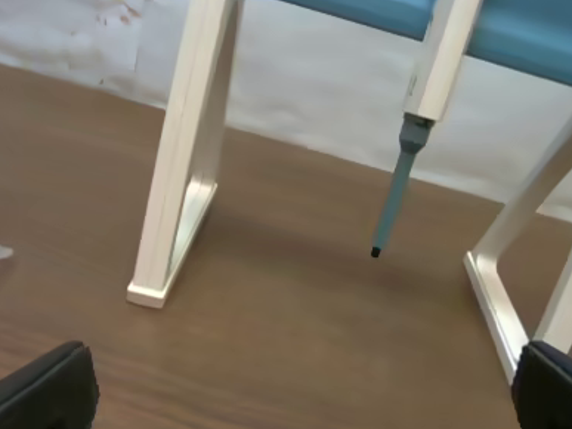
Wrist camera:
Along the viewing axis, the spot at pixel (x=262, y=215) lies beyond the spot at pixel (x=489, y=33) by 19 centimetres.
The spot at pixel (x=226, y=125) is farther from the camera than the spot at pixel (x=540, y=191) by 24 centimetres.
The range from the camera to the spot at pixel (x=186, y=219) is 41 centimetres.
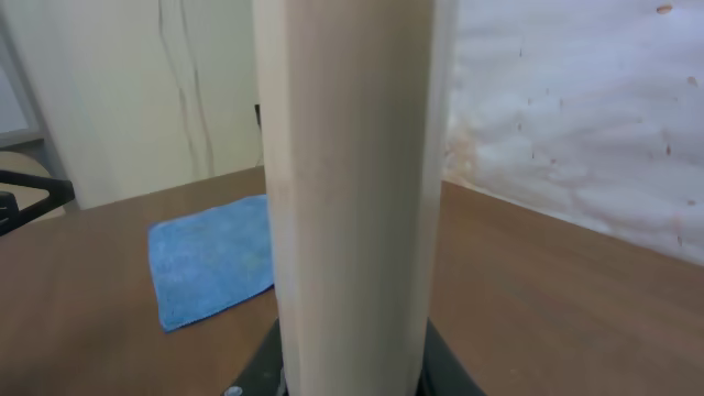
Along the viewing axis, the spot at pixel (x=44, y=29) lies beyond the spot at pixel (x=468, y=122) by 64 centimetres.
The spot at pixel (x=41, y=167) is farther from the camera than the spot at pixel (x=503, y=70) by 73 centimetres.
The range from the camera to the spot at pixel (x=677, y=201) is 37 centimetres.
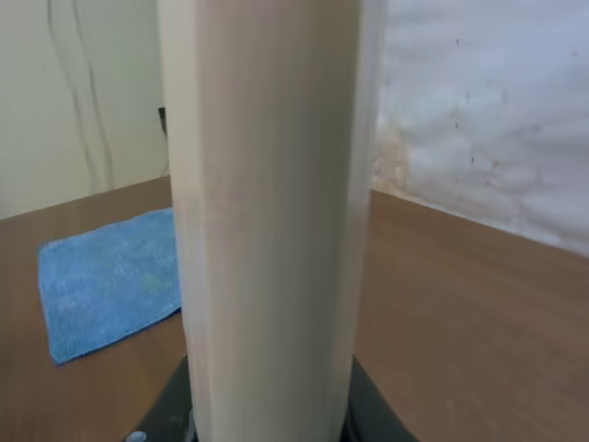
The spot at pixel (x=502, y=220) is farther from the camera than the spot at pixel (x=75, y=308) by 7 centimetres.
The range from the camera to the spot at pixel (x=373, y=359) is 32 centimetres.
